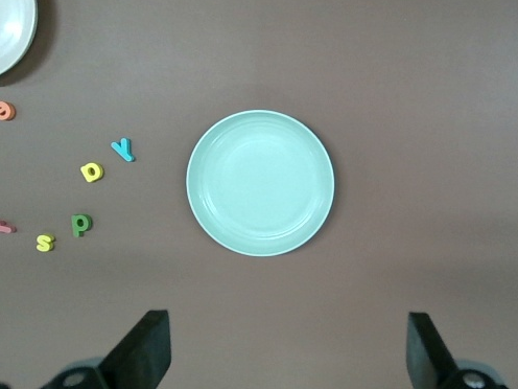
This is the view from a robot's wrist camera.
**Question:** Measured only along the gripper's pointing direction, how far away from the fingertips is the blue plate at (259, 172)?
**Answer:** approx. 40.4cm

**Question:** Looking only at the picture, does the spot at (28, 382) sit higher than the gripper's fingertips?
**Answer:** no

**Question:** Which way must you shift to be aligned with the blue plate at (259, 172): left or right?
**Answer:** left

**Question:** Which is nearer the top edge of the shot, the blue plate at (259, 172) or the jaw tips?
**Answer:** the blue plate at (259, 172)

